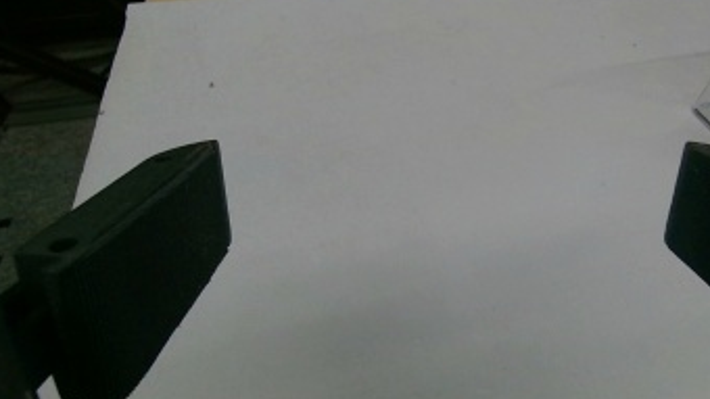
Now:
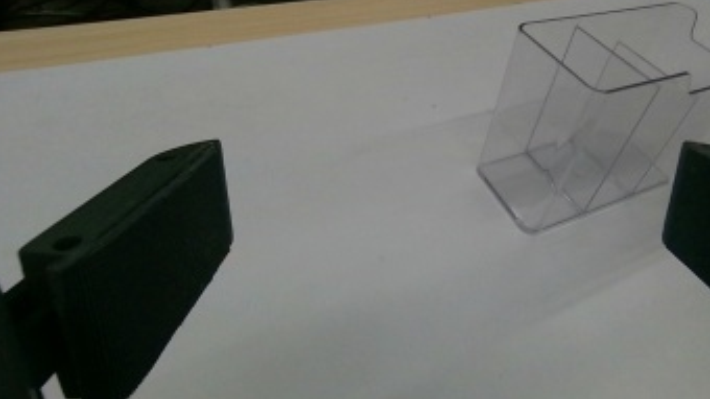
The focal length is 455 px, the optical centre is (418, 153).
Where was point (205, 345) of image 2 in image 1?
[443, 242]
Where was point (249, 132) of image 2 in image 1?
[451, 58]
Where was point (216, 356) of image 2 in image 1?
[454, 253]
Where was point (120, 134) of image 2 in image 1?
[335, 53]
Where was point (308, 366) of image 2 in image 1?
[543, 275]
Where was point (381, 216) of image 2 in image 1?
[594, 146]
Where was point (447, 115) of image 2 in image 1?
[650, 56]
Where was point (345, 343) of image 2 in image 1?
[577, 259]
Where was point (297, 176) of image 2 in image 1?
[504, 102]
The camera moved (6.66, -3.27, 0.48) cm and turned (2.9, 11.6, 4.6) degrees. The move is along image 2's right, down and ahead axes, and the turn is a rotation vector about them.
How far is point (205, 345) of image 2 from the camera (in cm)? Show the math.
Match in image 1: (443, 242)
Lens distortion: small
With the camera's turn undone = (443, 242) rotated by (-2.9, -11.6, -4.6) degrees = (358, 268)
Shift in x = 358 - 205 = 153 px
Pixels from centre = 358 - 418 = -60 px
Depth = (focal length * move right - pixels from centre * move ahead) / shift = (455 * 6.66 - (-60) * 0.48) / 153 = (3030.3 - (-28.8)) / 153 = 3059.1 / 153 = 20.0 cm
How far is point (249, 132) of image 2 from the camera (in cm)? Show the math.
Match in image 1: (451, 58)
Lens distortion: small
With the camera's turn undone = (451, 58) rotated by (-2.9, -11.6, -4.6) degrees = (352, 83)
Shift in x = 352 - 249 = 103 px
Pixels from centre = 352 - 418 = -66 px
Depth = (focal length * move right - pixels from centre * move ahead) / shift = (455 * 6.66 - (-66) * 0.48) / 103 = (3030.3 - (-31.68)) / 103 = 3061.98 / 103 = 29.7 cm
